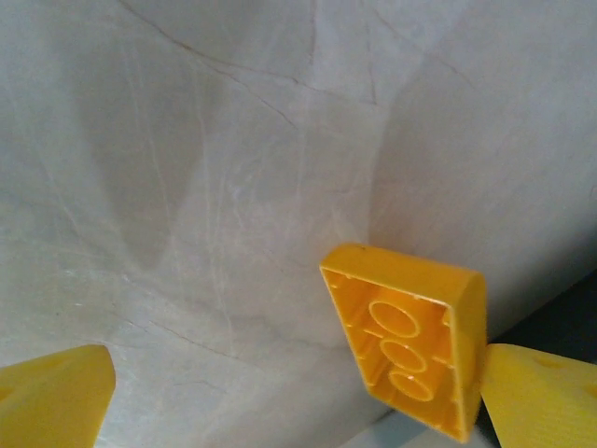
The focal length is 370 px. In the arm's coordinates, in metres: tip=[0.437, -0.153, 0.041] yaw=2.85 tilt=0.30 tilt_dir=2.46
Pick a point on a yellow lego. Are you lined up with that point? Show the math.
Yellow lego: pixel (410, 341)
Where the gripper would land: (277, 310)
Error right in the picture ≈ 0.027 m
Error up in the picture ≈ 0.008 m (as if seen from straight overhead; perspective puts the point's pixel below the landing spot)
Picture right, in the arm's axes = (cos(yaw), sin(yaw)) = (cos(2.85), sin(2.85)) = (-0.958, 0.287)
Picture up, in the arm's axes = (-sin(yaw), cos(yaw)) = (-0.287, -0.958)
Move = error right × picture right + error up × picture up = 0.027 × (-0.958, 0.287) + 0.008 × (-0.287, -0.958) = (-0.028, 0.000) m
New position = tip + move = (0.437, -0.153) + (-0.028, 0.000) = (0.409, -0.153) m
Distance to move = √((-0.028)² + 0.000²) = 0.028 m
Lined up (within 0.02 m)? 0.028 ≥ 0.02, so no
